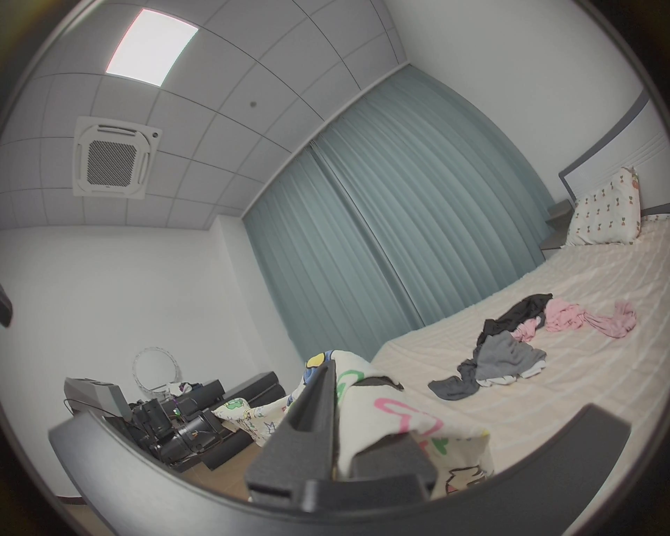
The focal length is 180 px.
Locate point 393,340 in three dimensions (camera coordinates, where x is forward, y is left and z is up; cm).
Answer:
(143.3, -50.6, -61.1)

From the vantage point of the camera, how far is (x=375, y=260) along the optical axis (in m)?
1.744

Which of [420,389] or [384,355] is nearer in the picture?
[420,389]

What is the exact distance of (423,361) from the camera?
82.1 cm

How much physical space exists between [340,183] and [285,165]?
37.04 inches

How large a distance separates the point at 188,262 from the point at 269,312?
135.9cm

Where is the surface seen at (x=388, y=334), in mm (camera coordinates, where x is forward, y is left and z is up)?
(1727, -546, -671)

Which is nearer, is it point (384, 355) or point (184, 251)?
point (384, 355)

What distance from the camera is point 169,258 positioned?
1.884m

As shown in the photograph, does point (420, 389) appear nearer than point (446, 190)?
Yes

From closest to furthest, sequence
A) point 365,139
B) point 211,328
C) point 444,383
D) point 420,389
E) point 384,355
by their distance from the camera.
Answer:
point 444,383 → point 420,389 → point 384,355 → point 365,139 → point 211,328

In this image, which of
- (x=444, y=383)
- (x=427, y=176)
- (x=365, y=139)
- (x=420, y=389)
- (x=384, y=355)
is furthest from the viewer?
(x=365, y=139)

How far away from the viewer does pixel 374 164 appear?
5.531ft

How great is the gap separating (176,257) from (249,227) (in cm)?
119.6

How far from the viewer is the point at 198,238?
93.66 inches

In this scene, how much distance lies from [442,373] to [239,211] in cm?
314.1

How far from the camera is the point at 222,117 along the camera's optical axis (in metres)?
1.252

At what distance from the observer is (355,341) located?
6.276ft

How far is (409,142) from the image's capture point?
1.489 metres

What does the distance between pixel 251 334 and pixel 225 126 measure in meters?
2.405

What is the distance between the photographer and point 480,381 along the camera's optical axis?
42.3 cm

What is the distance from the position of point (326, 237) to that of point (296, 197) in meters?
0.713

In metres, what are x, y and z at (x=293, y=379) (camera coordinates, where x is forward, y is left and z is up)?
(2.067, 0.525, -1.422)
